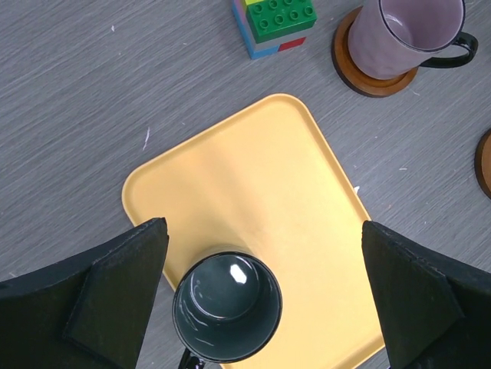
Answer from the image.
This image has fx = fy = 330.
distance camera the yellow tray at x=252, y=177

around 36.8 cm

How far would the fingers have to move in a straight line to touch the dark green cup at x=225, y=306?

around 22.8 cm

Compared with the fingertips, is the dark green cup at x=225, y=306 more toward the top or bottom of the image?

bottom

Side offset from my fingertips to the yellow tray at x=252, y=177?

1.6 cm left

